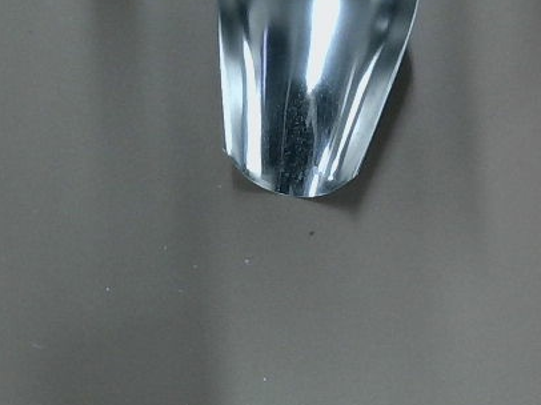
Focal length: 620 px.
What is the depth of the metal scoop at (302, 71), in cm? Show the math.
Physical span: about 8.6 cm
Edge pixels: (221, 71), (396, 71)
Apparent span = 396 - 221 = 175 px
Depth = focal length * physical span / apparent span = 620 * 8.6 / 175 = 30.5 cm
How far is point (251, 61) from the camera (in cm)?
30.5
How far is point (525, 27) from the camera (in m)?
0.34
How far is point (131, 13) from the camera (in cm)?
33.3
